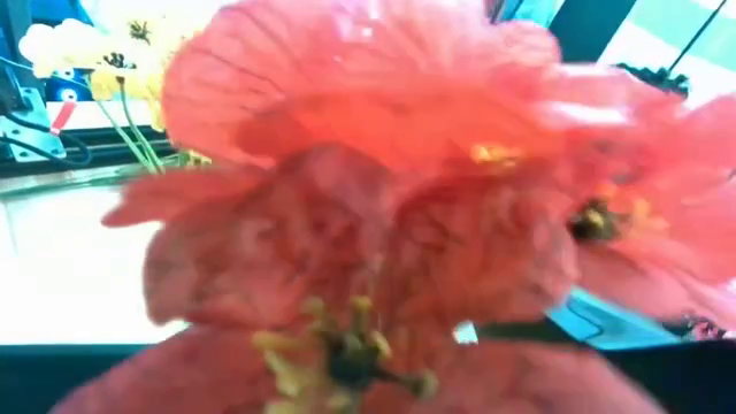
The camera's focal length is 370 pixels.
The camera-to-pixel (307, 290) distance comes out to 6.6 centimeters.
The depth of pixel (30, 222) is 41.7 centimeters.
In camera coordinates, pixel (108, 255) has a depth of 41.7 centimeters.
